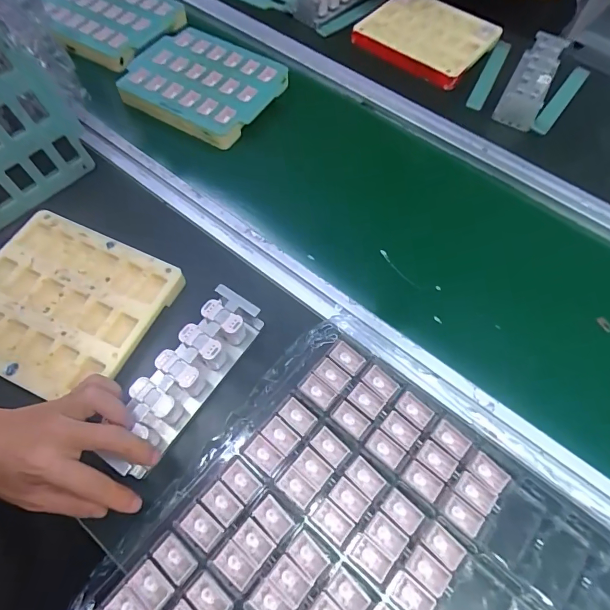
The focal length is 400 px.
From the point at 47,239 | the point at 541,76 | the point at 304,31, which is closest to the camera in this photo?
the point at 47,239

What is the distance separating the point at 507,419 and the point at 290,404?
0.738 feet

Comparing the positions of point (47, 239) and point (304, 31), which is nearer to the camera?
point (47, 239)

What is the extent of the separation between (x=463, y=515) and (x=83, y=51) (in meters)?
0.86

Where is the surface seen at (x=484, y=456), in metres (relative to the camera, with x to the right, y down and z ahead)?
(0.171, 0.145, 0.378)

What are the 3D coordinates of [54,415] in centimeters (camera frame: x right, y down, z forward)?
(-20.4, 9.0, 32.2)

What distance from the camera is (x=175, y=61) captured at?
2.086ft

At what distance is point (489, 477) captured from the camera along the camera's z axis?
376 mm

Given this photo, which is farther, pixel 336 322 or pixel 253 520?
pixel 336 322

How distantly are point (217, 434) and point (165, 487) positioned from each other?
6.4 cm

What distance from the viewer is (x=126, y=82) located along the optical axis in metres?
0.60

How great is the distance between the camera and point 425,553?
13.54 inches

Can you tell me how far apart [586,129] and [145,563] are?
0.81 m

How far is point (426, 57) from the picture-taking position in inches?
25.48

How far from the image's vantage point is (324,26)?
2.349 ft

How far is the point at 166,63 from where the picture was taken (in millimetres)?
641

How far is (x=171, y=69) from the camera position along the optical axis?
2.058ft

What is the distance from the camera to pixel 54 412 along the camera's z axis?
0.32 metres

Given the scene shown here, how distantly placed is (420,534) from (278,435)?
0.15 metres

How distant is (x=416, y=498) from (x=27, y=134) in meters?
0.59

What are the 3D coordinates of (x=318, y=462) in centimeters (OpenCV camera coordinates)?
(1.3, 15.0, 37.6)

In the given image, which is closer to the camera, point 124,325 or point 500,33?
point 124,325

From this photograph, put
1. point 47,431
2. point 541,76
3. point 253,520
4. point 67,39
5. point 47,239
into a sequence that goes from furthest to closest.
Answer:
point 67,39, point 541,76, point 47,239, point 253,520, point 47,431
